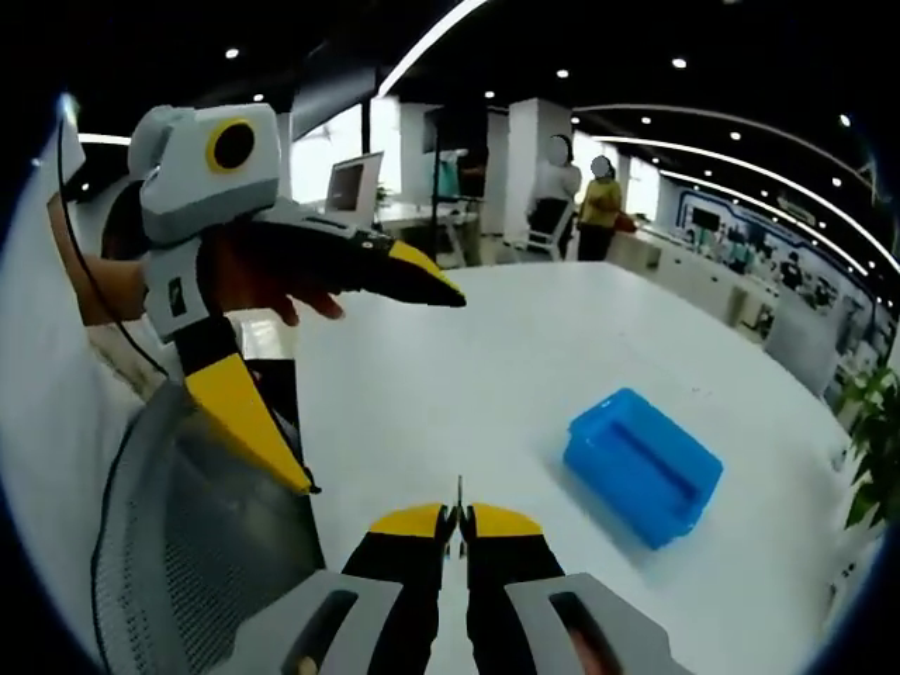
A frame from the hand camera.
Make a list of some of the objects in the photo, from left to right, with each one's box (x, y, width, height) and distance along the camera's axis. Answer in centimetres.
- computer monitor: [325, 152, 57, 74], 76.0 cm
- blue plastic tray: [564, 388, 159, 160], 27.2 cm

